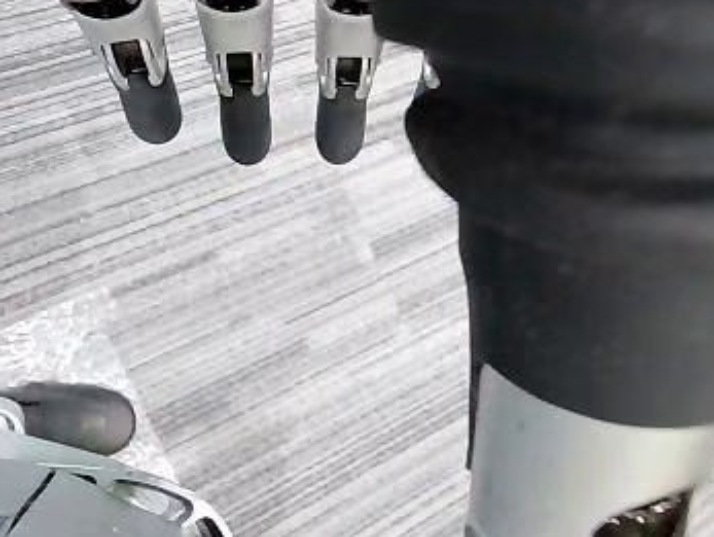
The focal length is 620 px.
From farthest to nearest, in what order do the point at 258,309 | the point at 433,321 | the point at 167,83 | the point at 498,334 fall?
the point at 433,321 → the point at 258,309 → the point at 167,83 → the point at 498,334

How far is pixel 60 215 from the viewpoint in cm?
51.7

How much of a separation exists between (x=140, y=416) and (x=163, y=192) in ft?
0.657

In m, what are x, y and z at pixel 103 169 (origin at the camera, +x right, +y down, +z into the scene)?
(-0.221, -0.086, 0.534)

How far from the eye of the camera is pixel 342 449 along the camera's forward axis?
597mm

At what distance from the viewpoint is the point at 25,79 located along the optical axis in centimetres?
51.8

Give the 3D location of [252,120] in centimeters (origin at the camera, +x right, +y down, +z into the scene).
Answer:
(-3.2, -4.5, 19.0)

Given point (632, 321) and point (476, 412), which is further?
point (476, 412)

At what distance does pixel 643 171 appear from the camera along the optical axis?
2.15 inches

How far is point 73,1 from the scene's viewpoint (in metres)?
0.125

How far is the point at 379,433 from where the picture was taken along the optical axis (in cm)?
61.5

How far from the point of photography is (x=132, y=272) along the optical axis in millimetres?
535

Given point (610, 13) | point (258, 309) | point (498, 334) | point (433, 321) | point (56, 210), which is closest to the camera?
point (610, 13)

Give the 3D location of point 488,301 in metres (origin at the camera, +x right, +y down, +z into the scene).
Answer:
(0.015, 0.004, 0.072)

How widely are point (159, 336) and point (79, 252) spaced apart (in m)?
0.099

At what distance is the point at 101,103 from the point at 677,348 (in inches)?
22.13

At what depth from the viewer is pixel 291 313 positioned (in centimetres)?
58.9

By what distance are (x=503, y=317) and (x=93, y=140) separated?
0.537m

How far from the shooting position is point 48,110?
0.522 metres

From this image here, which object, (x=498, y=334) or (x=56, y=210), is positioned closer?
(x=498, y=334)

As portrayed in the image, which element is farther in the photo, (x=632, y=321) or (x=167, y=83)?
(x=167, y=83)

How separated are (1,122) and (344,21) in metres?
0.465

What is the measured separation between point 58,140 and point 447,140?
0.537m
